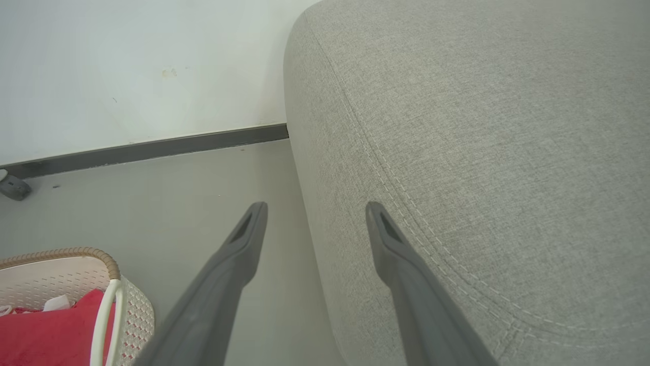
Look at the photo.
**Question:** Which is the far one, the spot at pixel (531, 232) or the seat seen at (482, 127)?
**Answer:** the seat seen at (482, 127)

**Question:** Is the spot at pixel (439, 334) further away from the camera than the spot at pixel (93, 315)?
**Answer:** no

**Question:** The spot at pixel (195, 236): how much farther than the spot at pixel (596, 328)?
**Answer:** about 381 mm

